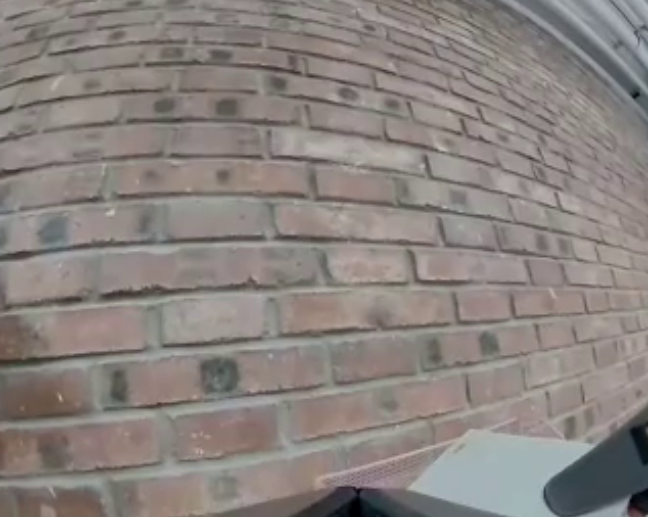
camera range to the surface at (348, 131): 47 centimeters
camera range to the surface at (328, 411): 31 centimeters
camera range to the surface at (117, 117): 38 centimeters
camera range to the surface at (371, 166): 45 centimeters
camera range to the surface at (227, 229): 36 centimeters
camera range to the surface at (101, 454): 24 centimeters
